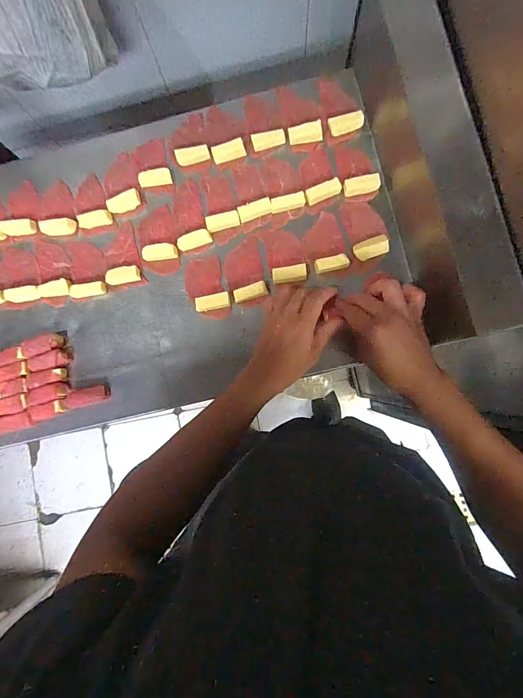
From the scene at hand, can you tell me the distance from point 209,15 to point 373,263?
23.36 inches

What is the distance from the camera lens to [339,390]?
1381mm

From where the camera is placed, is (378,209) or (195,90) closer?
(378,209)

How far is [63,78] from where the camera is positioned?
553 mm

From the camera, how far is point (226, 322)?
0.510m

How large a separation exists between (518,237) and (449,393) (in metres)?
0.170

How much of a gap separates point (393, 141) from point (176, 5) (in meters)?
0.503

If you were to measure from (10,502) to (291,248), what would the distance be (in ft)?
5.427

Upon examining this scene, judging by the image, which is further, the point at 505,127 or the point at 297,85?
the point at 297,85

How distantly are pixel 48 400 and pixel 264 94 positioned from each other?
21.28 inches

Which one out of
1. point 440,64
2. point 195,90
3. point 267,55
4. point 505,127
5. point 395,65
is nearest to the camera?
point 505,127

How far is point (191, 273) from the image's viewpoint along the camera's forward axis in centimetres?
51.7

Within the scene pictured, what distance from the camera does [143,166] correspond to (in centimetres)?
54.1

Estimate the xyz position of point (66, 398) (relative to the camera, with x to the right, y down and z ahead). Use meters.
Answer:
(-0.277, 0.070, 0.502)

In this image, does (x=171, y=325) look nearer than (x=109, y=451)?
Yes

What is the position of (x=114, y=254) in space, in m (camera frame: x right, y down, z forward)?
(-0.221, -0.142, 0.532)

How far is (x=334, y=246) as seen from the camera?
50.5 cm

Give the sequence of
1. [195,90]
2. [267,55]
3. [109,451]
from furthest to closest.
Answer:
[109,451] → [195,90] → [267,55]

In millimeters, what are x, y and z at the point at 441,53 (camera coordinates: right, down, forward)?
(189, -310, 371)

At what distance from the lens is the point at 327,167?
20.50 inches

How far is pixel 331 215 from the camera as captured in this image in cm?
50.8

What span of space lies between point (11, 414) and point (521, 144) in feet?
2.228

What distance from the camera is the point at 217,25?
685mm
